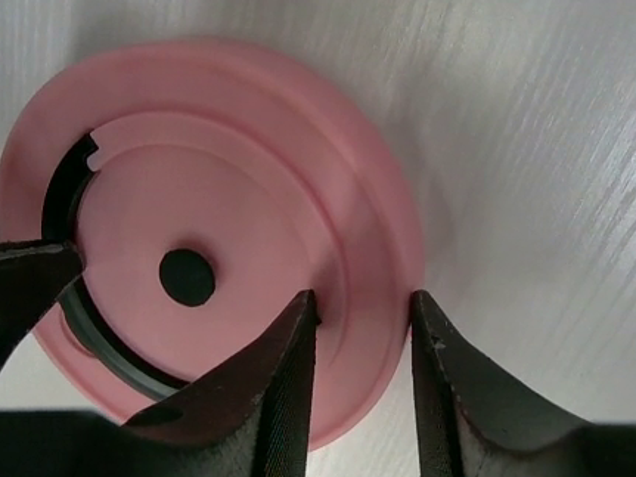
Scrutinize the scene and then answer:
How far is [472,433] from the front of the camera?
0.064 meters

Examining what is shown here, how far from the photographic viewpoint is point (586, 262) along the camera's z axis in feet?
0.458

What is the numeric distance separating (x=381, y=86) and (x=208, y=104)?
0.137ft

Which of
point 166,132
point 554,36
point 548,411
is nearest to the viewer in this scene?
point 548,411

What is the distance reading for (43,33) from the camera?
6.61 inches

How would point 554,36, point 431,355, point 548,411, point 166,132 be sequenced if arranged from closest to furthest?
point 548,411 < point 431,355 < point 554,36 < point 166,132

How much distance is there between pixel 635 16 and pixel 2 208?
6.64 inches

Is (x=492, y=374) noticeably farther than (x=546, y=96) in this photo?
No

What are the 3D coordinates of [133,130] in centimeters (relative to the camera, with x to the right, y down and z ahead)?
(-4.6, -2.7, 14.8)

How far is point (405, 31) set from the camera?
135 millimetres

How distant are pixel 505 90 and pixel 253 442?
3.97 inches

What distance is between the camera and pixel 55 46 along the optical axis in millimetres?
168

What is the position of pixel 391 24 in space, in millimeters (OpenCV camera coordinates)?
(18, -51, 135)

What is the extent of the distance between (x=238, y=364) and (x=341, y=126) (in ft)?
0.208

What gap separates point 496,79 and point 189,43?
7.4cm

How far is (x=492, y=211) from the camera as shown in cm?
14.3

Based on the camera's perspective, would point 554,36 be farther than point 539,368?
No

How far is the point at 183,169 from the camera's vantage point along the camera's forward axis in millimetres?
150

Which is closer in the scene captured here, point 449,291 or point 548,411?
point 548,411

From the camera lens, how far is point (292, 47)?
0.476ft

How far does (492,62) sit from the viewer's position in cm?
13.0

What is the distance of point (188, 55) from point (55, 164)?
50mm

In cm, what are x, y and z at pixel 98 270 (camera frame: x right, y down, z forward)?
(-6.2, 0.9, 17.1)
